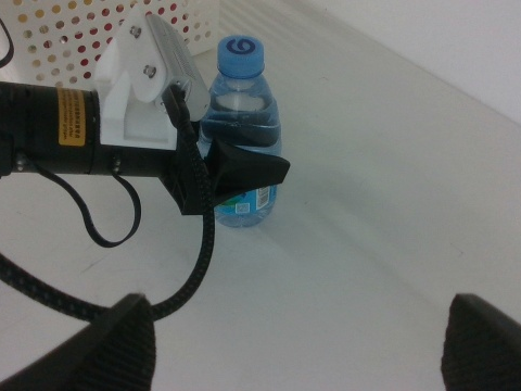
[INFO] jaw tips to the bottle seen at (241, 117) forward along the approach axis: 0.237 metres.
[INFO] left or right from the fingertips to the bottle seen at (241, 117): Left.
